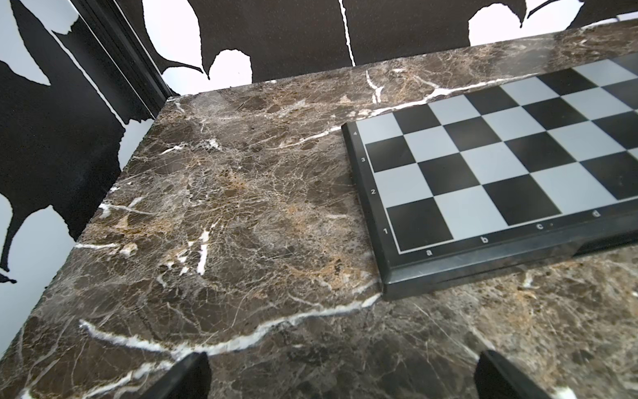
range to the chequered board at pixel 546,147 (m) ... 0.18
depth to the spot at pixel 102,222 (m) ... 0.27
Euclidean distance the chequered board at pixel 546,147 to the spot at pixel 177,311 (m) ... 0.27
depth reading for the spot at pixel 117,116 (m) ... 0.38
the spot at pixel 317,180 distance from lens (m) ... 0.24
